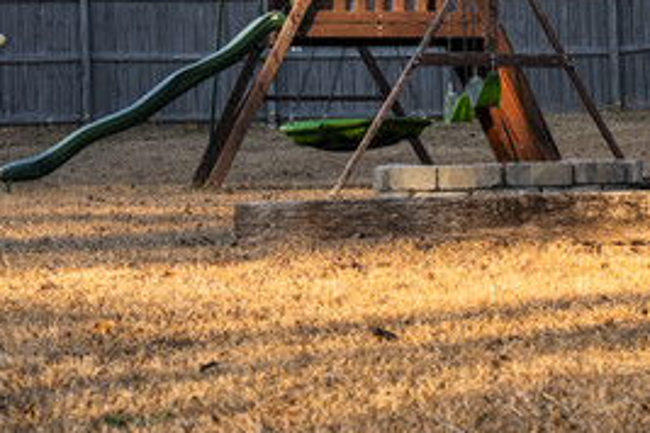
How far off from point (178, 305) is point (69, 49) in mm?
14540

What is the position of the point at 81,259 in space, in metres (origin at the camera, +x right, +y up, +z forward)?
(-1.16, -0.20, 7.23)

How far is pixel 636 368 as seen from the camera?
450 centimetres

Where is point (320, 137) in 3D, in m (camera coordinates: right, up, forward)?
(-0.03, 0.52, 9.88)

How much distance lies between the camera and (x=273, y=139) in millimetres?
18765

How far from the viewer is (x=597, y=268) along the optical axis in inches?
259

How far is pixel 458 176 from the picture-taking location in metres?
7.39

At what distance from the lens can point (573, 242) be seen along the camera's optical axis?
23.6 feet

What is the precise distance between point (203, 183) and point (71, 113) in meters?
8.56

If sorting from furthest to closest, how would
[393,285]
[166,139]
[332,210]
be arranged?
[166,139] > [332,210] > [393,285]

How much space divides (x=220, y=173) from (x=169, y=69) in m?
8.66

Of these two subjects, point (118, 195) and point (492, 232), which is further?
point (118, 195)

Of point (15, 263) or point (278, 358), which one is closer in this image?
point (278, 358)

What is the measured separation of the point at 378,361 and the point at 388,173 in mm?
2984

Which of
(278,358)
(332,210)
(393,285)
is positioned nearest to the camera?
(278,358)

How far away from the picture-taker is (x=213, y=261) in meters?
7.04

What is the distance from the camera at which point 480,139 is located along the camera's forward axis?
716 inches

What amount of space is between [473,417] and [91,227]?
5.09 meters

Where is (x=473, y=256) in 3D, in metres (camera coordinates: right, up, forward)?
(0.68, -0.18, 6.96)

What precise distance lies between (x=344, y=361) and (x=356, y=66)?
15239 millimetres

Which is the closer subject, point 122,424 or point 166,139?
point 122,424

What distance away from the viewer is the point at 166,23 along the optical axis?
1992cm

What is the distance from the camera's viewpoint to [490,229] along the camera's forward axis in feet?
23.7
